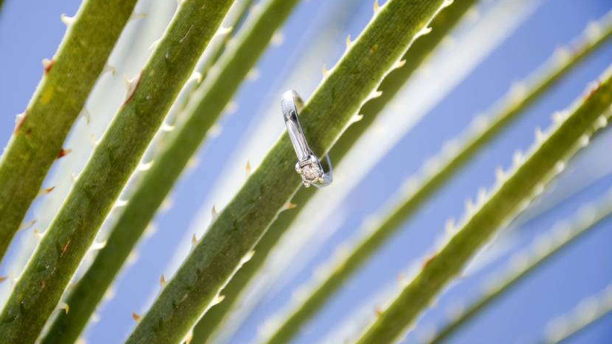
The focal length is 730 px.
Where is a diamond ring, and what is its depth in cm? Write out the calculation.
Pixel: (302, 145)
Endpoints: (284, 92), (320, 187)
Apparent size = sqrt((320 - 284)**2 + (187 - 92)**2) = 102 px
Actual size ~ 2.1 cm
Depth = focal length * actual size / apparent size = 730 * 2.1 / 102 = 15.0 cm
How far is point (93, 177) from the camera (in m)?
0.13
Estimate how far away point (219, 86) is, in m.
0.16
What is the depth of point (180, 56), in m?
0.13
